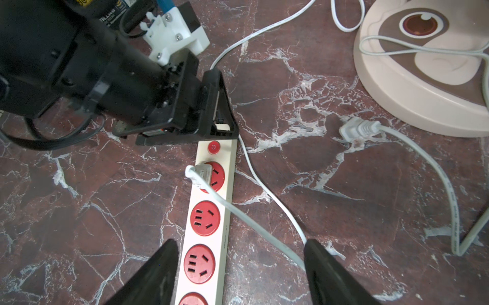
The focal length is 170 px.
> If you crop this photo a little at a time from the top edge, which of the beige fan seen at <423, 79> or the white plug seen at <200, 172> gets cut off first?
the beige fan
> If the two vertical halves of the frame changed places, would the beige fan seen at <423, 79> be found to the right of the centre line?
no
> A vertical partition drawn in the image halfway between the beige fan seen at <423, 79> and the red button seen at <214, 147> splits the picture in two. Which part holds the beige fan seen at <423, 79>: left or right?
right
